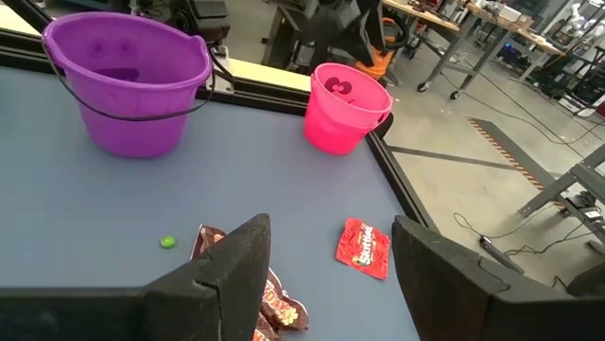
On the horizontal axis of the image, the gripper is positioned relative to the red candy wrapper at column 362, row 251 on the left.
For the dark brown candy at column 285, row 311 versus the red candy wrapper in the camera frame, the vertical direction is down.
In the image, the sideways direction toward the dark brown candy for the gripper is left.
